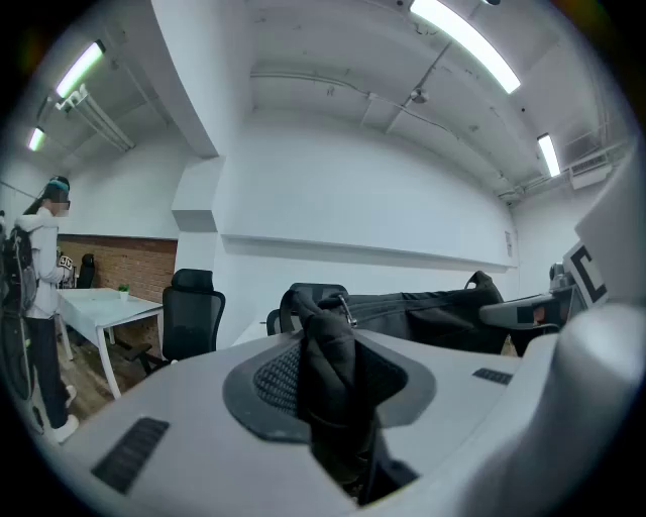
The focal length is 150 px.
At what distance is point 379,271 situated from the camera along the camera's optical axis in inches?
56.04

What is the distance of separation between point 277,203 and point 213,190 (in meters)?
0.52

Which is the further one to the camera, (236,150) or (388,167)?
(388,167)

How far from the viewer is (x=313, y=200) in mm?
1254

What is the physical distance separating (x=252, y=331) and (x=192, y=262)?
0.74 metres

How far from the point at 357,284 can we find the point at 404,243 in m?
0.59

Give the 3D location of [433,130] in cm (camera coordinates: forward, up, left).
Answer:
(133.9, 159.2, -138.7)

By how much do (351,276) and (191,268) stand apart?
1377mm

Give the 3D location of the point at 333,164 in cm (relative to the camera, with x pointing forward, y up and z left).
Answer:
(133.5, 89.2, -9.6)

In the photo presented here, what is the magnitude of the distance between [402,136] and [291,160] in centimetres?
150.9

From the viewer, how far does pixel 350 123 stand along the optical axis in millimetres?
1452

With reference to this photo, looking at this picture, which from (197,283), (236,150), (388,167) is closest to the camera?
(197,283)

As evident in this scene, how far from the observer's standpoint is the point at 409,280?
4.820ft

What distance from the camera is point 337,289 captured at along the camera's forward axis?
2.695 feet

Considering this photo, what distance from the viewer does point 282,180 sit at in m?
1.23

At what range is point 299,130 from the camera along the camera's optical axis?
1326 mm

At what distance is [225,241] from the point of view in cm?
120.0

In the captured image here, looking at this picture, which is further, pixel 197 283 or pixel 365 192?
pixel 365 192

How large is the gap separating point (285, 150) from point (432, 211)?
1698mm

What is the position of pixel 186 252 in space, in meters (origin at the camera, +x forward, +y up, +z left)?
(1.002, 0.029, 1.127)

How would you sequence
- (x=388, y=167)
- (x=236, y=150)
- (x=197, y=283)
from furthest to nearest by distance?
(x=388, y=167)
(x=236, y=150)
(x=197, y=283)

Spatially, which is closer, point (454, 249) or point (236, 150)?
point (236, 150)

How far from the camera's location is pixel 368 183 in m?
1.37
